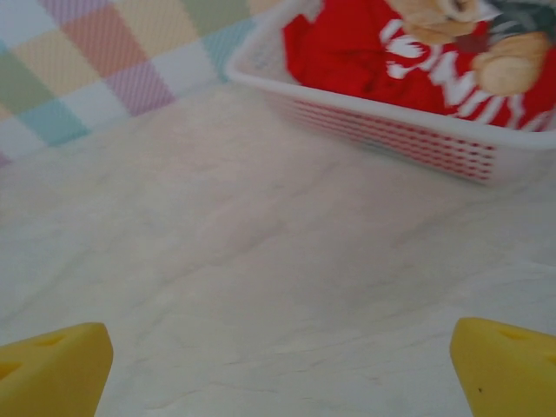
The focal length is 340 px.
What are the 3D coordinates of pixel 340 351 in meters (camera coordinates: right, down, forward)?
(0.055, 0.118, 0.283)

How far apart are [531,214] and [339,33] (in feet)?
0.86

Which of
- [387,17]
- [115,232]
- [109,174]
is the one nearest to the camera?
[387,17]

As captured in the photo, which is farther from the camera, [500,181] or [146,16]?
[146,16]

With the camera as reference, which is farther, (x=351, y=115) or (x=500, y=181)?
(x=351, y=115)

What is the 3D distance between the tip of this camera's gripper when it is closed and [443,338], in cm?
22.6

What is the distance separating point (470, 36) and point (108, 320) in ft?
1.55

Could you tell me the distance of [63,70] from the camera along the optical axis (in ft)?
1.75

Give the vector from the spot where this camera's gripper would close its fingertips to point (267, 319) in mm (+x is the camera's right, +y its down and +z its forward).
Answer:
(-8, 67, 225)

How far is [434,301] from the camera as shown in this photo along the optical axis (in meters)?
0.28

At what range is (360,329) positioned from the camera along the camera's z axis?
28.7 centimetres

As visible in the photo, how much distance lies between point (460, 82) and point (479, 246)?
0.15 meters

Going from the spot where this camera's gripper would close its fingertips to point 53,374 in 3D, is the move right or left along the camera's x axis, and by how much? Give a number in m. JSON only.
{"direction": "left", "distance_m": 0.048}

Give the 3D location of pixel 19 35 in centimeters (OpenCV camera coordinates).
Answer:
(-36.6, -25.1, 48.7)

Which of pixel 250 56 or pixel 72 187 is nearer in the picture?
pixel 250 56

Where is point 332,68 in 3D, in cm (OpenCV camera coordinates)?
(6.5, -15.8, 38.1)

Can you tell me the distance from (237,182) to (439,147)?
0.746 feet

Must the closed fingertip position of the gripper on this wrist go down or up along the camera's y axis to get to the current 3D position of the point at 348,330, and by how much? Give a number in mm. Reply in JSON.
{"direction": "down", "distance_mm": 68}

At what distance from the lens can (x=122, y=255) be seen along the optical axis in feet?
1.36

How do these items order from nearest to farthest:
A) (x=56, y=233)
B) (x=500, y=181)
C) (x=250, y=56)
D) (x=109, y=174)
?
(x=500, y=181), (x=250, y=56), (x=56, y=233), (x=109, y=174)

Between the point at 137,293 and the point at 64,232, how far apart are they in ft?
0.59

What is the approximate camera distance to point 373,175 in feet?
1.21

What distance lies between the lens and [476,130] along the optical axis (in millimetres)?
263

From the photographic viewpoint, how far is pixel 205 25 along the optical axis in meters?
0.51

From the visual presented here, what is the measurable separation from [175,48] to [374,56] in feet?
1.07

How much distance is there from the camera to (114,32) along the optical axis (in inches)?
19.70

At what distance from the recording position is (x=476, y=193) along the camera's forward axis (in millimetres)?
322
